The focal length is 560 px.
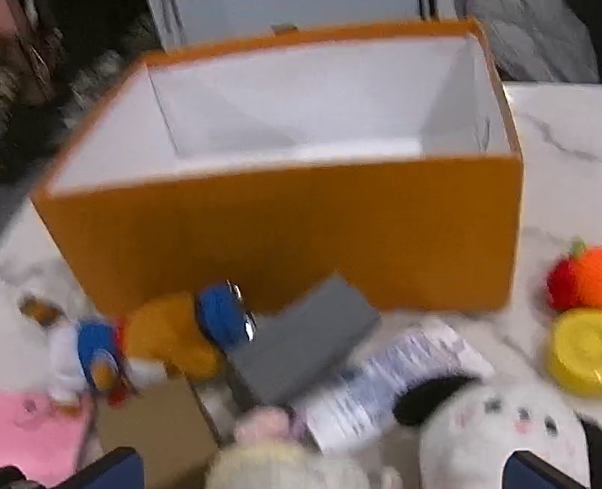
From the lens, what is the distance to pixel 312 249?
32.0 cm

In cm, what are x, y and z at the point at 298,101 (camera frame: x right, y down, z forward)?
(-0.3, -12.7, 48.7)

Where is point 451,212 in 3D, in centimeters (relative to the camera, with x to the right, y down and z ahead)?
(7.9, -1.8, 29.1)

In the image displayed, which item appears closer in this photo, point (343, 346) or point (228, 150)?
point (343, 346)

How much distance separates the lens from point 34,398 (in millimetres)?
337

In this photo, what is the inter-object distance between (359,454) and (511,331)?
0.124 metres

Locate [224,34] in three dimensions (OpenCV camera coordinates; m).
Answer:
(-0.275, -0.755, 1.897)

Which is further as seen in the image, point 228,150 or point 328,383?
point 228,150

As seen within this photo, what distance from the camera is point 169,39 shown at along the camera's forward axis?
6.105 feet

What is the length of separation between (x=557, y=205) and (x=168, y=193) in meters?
0.291

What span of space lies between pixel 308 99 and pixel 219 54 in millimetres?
88

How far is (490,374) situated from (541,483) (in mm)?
211

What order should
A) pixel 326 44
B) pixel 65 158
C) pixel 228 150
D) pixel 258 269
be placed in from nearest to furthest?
1. pixel 258 269
2. pixel 65 158
3. pixel 326 44
4. pixel 228 150

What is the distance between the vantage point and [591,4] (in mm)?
730

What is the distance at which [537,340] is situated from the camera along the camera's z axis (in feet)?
1.049

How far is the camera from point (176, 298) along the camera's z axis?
328 mm

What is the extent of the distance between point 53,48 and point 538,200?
9.228ft

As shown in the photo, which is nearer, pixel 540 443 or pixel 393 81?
pixel 540 443

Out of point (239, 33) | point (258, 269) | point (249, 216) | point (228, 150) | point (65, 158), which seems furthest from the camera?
point (239, 33)

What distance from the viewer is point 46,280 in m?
0.463

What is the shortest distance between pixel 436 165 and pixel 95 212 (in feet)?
0.658

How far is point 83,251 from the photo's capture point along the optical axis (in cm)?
35.5

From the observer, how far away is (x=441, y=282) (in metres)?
0.327
